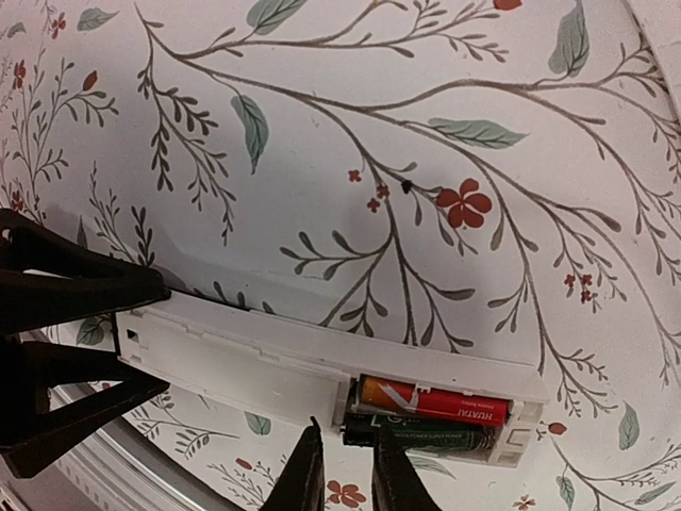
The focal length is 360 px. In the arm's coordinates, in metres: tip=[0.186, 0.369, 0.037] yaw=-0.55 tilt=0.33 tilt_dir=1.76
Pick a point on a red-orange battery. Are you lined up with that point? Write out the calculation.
Red-orange battery: at (396, 396)
Where the gripper would land: (353, 422)
Error right in the image ≈ 0.013 m
Error up in the image ≈ 0.010 m
Image right, in the arm's axes = (cos(yaw), sin(yaw)) = (cos(-0.55), sin(-0.55)) = (0.853, -0.523)
Image up, in the arm's axes = (-sin(yaw), cos(yaw)) = (0.523, 0.853)
Move = error right × image right + error up × image up = 0.013 × (0.853, -0.523) + 0.010 × (0.523, 0.853) = (0.016, 0.002) m
Goal = tip + move = (0.186, 0.369) + (0.016, 0.002) = (0.202, 0.371) m
Length of the move = √(0.016² + 0.002²) = 0.016 m
Lined up (within 0.02 m)? 0.016 < 0.02, so yes
